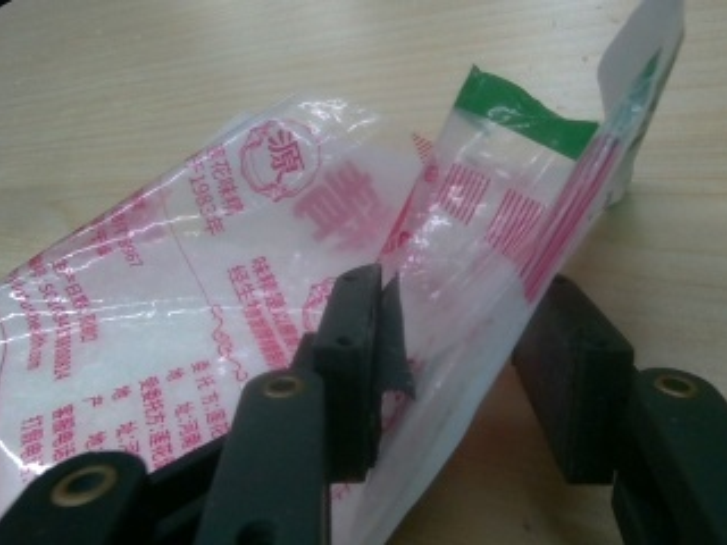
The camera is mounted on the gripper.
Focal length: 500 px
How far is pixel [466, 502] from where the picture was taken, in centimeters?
Roughly 10.8 cm.
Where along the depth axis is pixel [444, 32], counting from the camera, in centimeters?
Roughly 22.3 cm.
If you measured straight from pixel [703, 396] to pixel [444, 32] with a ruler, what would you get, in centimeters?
Roughly 20.5 cm.
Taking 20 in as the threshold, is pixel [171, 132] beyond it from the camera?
No.
